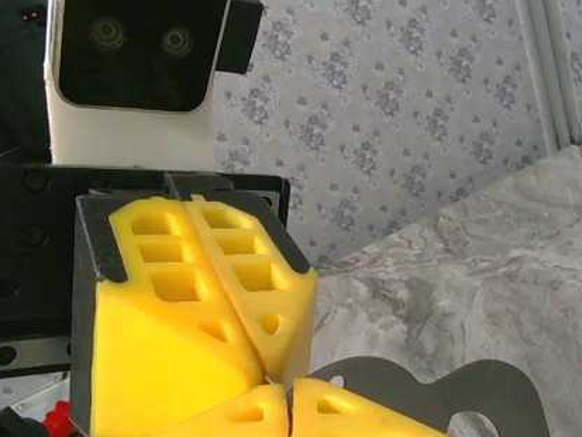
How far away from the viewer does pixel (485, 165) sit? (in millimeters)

830

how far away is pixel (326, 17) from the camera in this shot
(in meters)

0.699

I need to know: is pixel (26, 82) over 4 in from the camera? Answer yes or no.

yes

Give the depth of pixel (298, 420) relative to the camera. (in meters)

0.077

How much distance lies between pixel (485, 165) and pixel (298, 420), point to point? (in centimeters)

81.5

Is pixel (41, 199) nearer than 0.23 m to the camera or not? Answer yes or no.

yes

